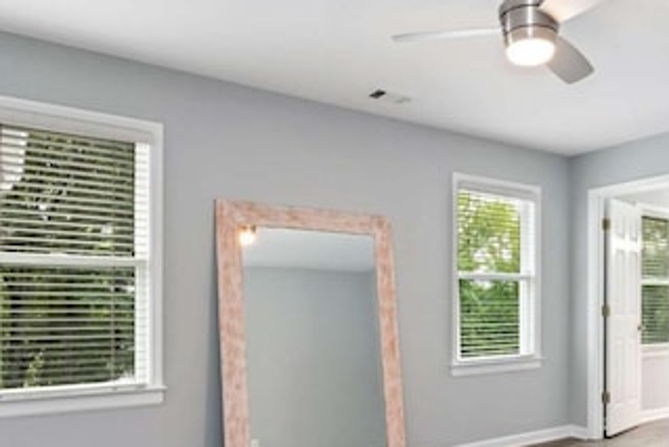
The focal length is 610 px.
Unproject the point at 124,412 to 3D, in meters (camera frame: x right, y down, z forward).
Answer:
(-1.13, 1.06, 3.59)

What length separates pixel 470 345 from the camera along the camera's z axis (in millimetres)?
4785

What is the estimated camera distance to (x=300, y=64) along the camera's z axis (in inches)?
148

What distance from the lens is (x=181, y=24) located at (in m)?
3.36

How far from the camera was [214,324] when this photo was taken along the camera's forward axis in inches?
153

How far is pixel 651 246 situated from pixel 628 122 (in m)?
2.29

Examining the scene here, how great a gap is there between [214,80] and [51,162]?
1039mm

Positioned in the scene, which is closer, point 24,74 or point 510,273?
point 24,74

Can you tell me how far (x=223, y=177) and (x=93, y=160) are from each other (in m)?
0.70

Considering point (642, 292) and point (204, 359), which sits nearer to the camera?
point (204, 359)

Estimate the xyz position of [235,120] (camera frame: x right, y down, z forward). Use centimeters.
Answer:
(-57, -62, 412)

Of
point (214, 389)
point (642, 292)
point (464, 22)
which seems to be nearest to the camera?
point (464, 22)

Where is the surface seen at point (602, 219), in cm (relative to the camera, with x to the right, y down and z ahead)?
(241, -5, 519)

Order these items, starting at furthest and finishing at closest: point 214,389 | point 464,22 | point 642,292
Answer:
1. point 642,292
2. point 214,389
3. point 464,22

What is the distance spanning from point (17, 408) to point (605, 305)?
4.35 meters

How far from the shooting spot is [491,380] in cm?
479

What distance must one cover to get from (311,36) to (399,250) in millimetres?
1745

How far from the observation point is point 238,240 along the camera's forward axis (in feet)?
13.1

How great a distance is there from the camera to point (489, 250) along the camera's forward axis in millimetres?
4990

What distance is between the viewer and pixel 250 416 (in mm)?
3808

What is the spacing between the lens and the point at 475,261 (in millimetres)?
4897

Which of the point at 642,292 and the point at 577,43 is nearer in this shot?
the point at 577,43

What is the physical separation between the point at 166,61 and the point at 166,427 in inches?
82.2
